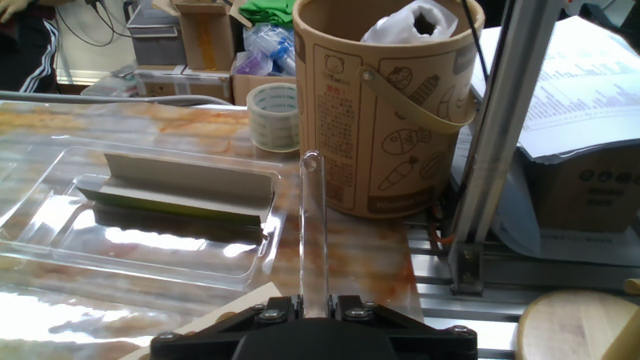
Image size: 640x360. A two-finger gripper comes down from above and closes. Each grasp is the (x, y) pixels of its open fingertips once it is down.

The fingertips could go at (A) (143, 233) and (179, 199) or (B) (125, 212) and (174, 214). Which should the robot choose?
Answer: A

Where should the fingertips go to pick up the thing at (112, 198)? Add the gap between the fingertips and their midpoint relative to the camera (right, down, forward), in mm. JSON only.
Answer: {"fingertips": [[165, 198], [165, 234]], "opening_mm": 61, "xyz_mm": [-182, 45, 521]}

